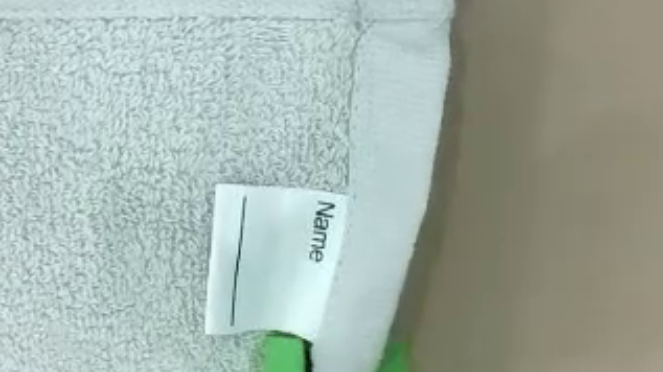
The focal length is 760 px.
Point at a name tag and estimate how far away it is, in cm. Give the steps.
Position in the image: (275, 260)
Opposite edges: (270, 333), (282, 190)
Size in pixels = √((282 - 270)² + (333 - 190)²) = 144 px
True size ≈ 3.0 cm
Depth = focal length · true size / size in pixels = 760 · 3.0 / 144 = 15.8 cm
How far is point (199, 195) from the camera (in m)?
0.148
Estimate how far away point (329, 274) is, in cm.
14.7
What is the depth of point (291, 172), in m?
0.145
